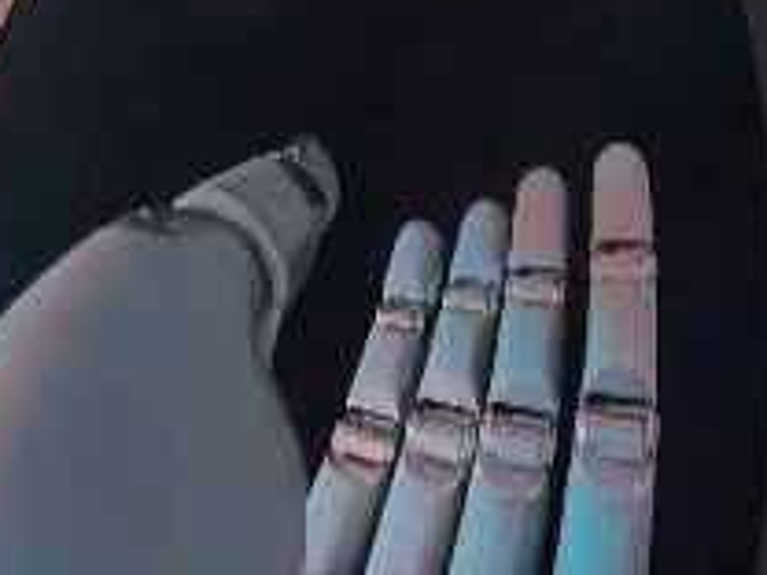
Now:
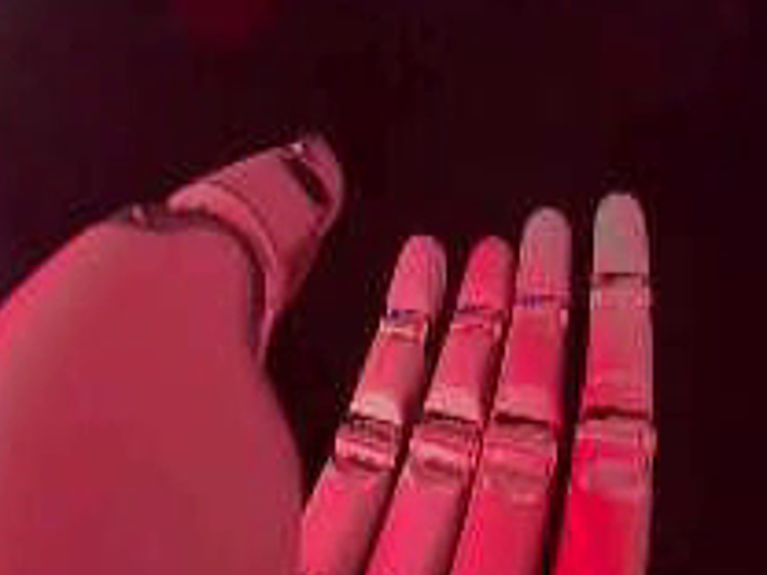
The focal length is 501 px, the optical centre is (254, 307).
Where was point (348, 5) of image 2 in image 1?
[381, 161]
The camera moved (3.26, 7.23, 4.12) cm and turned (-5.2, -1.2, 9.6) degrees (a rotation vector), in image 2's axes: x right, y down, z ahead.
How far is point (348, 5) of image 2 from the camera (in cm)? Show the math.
Same point in image 1: (381, 161)
Lens distortion: too large to triangulate
Estimated depth ≈ 63.5 cm
